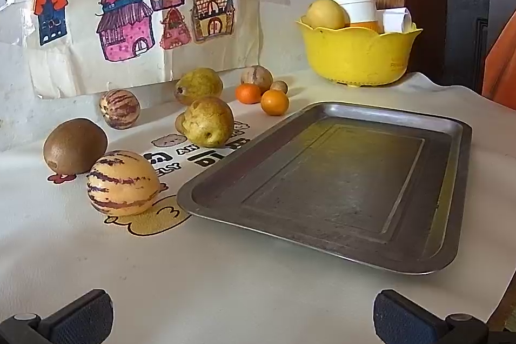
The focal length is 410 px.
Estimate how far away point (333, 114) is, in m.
0.499
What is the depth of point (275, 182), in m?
0.352
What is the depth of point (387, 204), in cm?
30.8
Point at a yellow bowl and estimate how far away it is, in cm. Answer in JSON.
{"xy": [357, 53], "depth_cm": 56.6}
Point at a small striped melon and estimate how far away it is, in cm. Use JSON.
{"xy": [120, 108], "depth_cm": 46.6}
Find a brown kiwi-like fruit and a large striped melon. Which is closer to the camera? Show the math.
Brown kiwi-like fruit: at (75, 146), depth: about 35.9 cm
Large striped melon: at (122, 183), depth: about 28.0 cm
Comparison: 28.0 < 35.9
Closer to the camera: large striped melon
